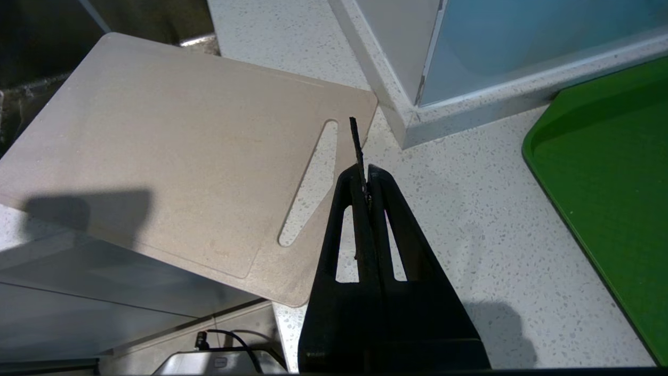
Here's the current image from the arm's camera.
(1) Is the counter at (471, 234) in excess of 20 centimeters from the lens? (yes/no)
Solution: yes
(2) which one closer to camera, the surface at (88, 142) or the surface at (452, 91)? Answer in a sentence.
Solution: I'd say the surface at (452, 91).
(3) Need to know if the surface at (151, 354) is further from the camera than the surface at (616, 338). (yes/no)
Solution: yes
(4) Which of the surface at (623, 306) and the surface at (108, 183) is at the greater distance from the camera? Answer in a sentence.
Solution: The more distant is the surface at (108, 183).
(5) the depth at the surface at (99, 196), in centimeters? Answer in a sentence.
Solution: I'd say 34.9 centimeters.
